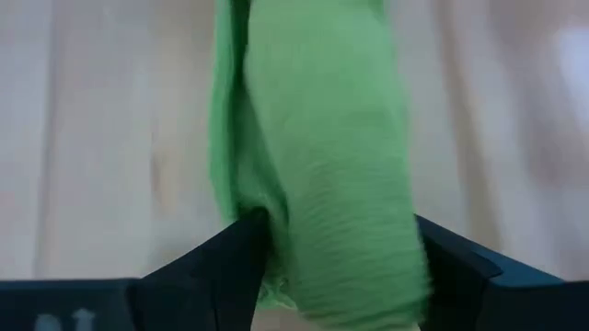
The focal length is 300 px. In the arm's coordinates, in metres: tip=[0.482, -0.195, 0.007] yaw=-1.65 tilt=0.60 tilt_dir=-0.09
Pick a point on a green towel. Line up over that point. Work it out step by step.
Green towel: pixel (309, 124)
Going straight down, the gripper lands at: (324, 220)
Error right in the picture ≈ -0.006 m
Error up in the picture ≈ 0.026 m
Picture right, in the arm's axes = (cos(yaw), sin(yaw)) = (cos(-1.65), sin(-1.65)) = (-0.079, -0.997)
Picture up, in the arm's axes = (-sin(yaw), cos(yaw)) = (0.997, -0.079)
Move = error right × picture right + error up × picture up = -0.006 × (-0.079, -0.997) + 0.026 × (0.997, -0.079) = (0.026, 0.004) m
Target = tip + move = (0.482, -0.195) + (0.026, 0.004) = (0.508, -0.191) m
Length of the move = √(0.026² + 0.004²) = 0.026 m
Lined up before the move (within 0.02 m)? 0.026 ≥ 0.02, so no
